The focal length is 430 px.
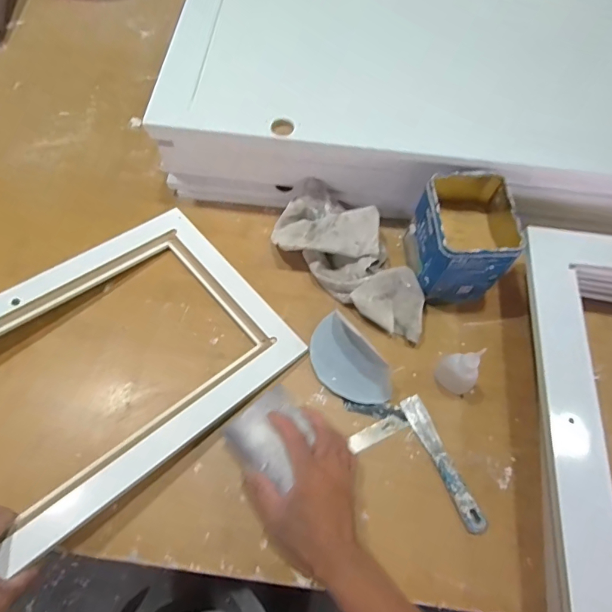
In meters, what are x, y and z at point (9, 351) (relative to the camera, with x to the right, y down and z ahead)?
(-0.321, 0.049, 0.470)

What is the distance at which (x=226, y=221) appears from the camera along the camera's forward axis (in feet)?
1.840

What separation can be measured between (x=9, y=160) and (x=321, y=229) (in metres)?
0.427

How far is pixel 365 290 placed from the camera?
0.494 meters

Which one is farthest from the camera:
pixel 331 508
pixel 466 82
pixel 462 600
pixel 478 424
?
pixel 466 82

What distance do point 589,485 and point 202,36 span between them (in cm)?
63.2

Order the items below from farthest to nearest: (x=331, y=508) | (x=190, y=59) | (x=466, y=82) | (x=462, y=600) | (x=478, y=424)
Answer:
(x=466, y=82)
(x=190, y=59)
(x=478, y=424)
(x=462, y=600)
(x=331, y=508)

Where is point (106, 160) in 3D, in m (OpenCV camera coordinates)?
(-0.273, -0.200, 0.595)

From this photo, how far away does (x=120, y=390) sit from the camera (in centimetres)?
46.1

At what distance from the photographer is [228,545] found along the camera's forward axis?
0.405 meters

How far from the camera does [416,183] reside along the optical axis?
522 millimetres

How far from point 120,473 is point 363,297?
0.299m

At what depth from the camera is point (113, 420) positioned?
17.62 inches

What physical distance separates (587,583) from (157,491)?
0.372 meters

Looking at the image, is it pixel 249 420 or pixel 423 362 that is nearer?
pixel 249 420

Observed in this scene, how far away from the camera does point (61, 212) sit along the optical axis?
55.6 centimetres

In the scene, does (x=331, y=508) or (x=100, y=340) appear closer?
(x=331, y=508)

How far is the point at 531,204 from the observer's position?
1.758 feet

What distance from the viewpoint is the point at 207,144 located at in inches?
20.52

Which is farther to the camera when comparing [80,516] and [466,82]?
[466,82]

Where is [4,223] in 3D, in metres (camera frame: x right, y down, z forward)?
(-0.374, -0.102, 0.539)

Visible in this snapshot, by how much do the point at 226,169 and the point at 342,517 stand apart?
41.8cm

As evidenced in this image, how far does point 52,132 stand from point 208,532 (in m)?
0.568
